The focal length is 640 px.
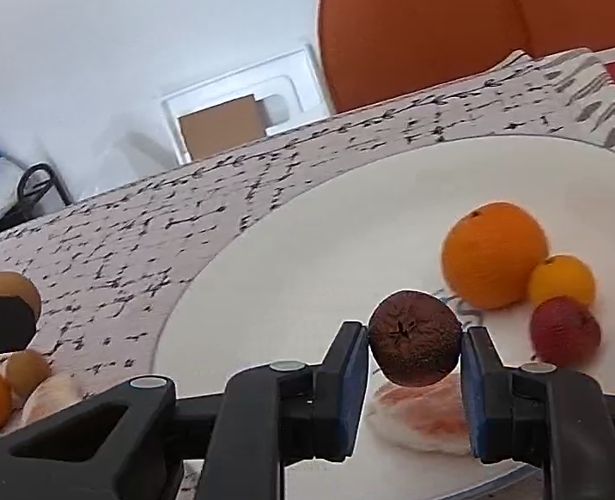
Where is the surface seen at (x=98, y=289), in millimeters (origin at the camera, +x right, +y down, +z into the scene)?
(-139, 28, 411)

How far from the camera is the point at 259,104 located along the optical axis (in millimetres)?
1782

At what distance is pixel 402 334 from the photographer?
0.424 feet

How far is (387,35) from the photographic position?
2.220ft

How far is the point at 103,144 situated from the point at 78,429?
1993mm

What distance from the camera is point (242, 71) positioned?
5.746 feet

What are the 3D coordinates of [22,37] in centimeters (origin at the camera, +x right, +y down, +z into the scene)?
(-91.7, -62.9, 179.7)

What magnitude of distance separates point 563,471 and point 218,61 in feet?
5.924

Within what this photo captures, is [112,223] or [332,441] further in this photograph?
[112,223]

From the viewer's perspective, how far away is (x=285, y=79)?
1.740m

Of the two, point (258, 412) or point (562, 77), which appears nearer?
point (258, 412)

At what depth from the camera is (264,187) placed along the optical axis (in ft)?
1.447

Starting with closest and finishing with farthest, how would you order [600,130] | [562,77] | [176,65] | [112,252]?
[600,130] → [562,77] → [112,252] → [176,65]

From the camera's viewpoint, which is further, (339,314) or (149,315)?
(149,315)

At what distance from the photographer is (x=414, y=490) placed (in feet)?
0.610

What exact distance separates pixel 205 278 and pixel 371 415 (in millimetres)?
111

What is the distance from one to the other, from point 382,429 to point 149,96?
1.786m

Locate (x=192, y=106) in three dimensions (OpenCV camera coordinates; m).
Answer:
(-0.339, -0.404, 1.811)

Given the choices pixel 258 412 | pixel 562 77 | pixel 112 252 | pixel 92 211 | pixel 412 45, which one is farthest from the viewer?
pixel 412 45

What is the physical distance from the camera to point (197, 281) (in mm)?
292

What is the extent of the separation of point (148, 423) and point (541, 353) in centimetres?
15.6

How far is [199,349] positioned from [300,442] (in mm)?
170

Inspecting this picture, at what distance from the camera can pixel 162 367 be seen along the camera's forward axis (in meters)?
0.245
